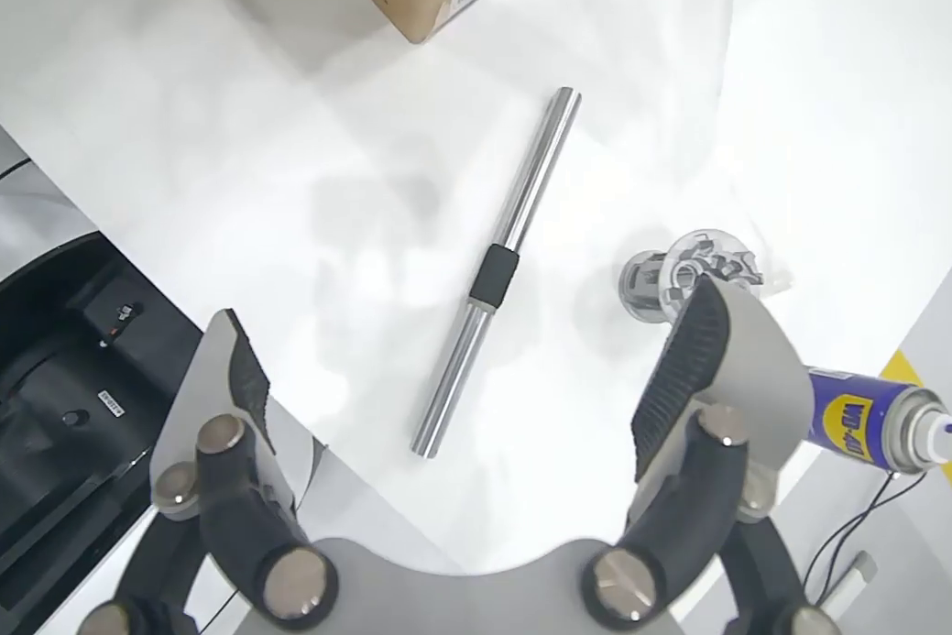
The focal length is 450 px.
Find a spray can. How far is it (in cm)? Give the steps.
Pixel: (891, 425)
Opposite edges: (880, 467), (898, 382)
Span in the image = √((898 − 880)² + (467 − 382)²) = 87 px
Actual span ≈ 4.2 cm
Depth = focal length × actual span ÷ span in the image = 450 × 4.2 ÷ 87 = 21.7 cm
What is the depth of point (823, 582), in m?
1.013
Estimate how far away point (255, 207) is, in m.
0.240
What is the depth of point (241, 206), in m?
0.239
